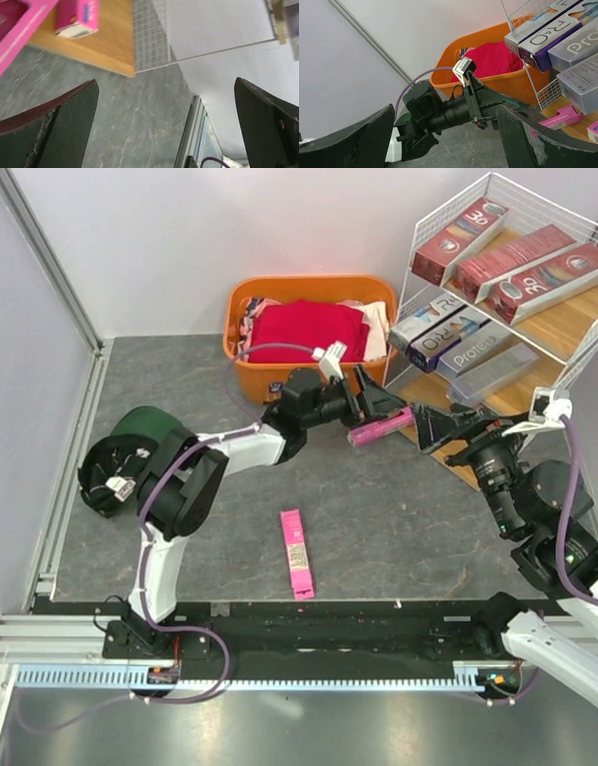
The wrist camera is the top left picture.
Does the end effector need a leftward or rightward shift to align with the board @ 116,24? left
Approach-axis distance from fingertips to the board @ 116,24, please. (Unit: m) 0.21
